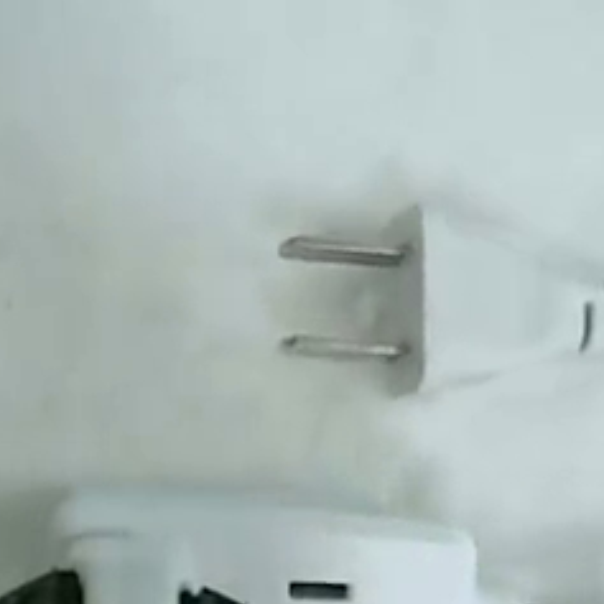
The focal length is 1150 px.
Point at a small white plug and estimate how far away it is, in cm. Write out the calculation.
Location: (472, 309)
Edge pixels: (468, 226), (493, 372)
Span in the image = √((493 - 468)² + (372 - 226)²) = 148 px
Physical span ≈ 2.1 cm
Distance = focal length · physical span / span in the image = 1150 · 2.1 / 148 = 16.3 cm
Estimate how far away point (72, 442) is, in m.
0.158
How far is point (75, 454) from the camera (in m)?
0.158
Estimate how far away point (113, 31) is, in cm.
16.2
